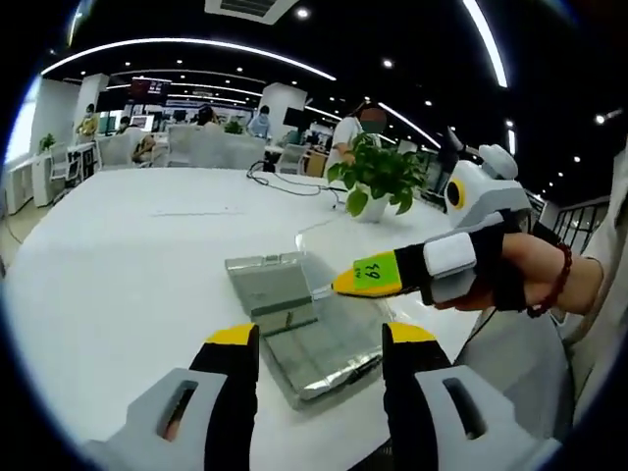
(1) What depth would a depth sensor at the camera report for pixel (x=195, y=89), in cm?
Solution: It's 419.6 cm away.
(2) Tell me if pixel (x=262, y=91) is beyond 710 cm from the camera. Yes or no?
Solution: No
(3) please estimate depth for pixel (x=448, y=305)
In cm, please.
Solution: That's 14.0 cm.
